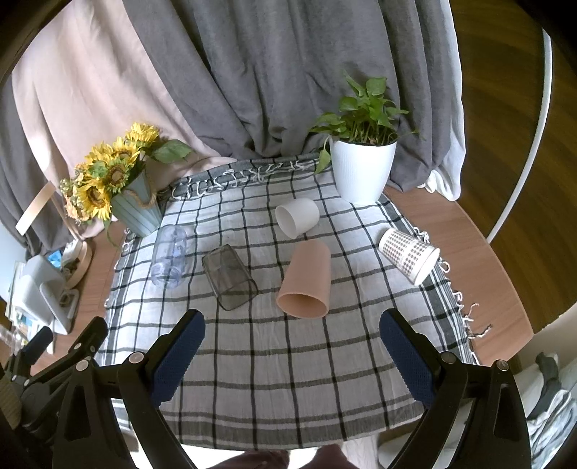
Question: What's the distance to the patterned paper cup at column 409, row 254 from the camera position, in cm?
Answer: 31.3 centimeters

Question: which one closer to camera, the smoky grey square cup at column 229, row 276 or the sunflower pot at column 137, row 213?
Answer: The smoky grey square cup

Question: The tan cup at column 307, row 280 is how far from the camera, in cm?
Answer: 29.7 centimeters

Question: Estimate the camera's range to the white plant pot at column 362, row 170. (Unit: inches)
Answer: 15.6 inches

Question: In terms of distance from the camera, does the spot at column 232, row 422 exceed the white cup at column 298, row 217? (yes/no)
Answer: No

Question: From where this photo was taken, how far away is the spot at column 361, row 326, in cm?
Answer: 30.8 centimeters

